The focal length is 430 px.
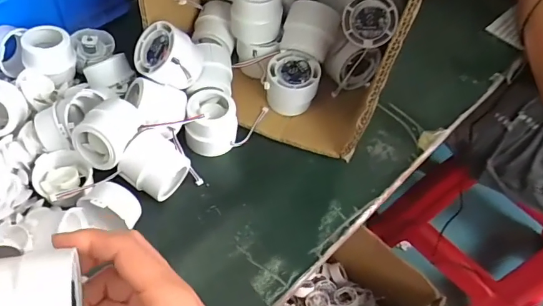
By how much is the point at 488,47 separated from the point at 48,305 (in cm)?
60.4

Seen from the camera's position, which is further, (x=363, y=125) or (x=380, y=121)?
(x=380, y=121)

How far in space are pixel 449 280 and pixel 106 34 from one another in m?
0.989

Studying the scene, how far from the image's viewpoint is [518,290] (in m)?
1.012

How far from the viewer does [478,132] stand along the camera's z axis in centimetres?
82.6

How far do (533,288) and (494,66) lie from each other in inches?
24.41

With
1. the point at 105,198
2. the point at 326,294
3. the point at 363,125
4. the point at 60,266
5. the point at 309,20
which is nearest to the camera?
the point at 60,266

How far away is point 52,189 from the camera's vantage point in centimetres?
38.6

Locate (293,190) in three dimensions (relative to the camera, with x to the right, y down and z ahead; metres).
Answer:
(0.023, 0.041, 0.477)

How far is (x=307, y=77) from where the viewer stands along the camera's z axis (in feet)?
1.485

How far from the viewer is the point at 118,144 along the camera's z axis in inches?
14.91

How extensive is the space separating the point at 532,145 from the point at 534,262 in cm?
31.5

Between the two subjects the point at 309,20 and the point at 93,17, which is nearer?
the point at 309,20

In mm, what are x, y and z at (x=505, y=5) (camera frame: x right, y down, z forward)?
(310, -196, 628)

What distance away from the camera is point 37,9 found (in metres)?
0.455

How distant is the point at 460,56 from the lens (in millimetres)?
644

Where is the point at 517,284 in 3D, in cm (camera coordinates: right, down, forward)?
(53.5, 29.0, 100.8)

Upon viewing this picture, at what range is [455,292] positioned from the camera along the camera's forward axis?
111.8 centimetres

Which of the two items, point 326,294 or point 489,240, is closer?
point 326,294

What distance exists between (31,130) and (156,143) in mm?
126

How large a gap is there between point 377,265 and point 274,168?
0.631m

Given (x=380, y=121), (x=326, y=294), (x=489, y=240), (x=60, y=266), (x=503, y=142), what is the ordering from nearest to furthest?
(x=60, y=266) < (x=380, y=121) < (x=503, y=142) < (x=326, y=294) < (x=489, y=240)

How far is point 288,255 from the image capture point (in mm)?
477
